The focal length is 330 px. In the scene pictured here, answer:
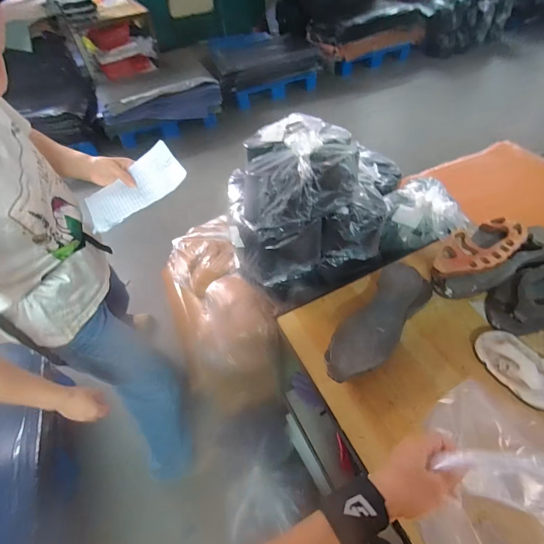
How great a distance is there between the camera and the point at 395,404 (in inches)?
24.26

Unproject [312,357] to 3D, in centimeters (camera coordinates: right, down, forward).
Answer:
(8.4, 17.6, 67.0)

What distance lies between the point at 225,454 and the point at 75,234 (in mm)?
913

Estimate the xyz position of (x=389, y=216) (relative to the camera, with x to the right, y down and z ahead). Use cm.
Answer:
(34.1, -16.1, 94.3)

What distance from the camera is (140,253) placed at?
2357 mm

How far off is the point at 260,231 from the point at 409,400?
1.451ft

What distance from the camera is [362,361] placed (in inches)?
24.87

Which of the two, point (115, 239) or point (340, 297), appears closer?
point (340, 297)

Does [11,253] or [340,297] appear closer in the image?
[11,253]

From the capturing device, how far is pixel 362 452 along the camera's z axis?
0.580 m

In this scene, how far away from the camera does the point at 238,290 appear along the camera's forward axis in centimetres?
89.9

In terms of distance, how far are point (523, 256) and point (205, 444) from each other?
3.693ft

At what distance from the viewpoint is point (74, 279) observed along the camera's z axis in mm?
699

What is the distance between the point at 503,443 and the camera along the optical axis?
1.449 feet

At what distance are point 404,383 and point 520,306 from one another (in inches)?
11.02

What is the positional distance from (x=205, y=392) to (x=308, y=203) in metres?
0.796

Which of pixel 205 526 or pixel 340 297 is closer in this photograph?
pixel 340 297

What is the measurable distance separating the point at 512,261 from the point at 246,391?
91.1 centimetres

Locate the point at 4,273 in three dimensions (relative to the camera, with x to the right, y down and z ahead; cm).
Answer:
(-43.5, 0.2, 53.0)

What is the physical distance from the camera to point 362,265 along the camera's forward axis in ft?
2.951

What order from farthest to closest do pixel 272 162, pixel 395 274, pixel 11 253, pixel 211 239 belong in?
pixel 211 239
pixel 395 274
pixel 272 162
pixel 11 253

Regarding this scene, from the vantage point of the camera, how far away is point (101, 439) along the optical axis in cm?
119.7

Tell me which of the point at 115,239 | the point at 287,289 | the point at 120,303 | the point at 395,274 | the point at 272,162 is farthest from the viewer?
the point at 115,239
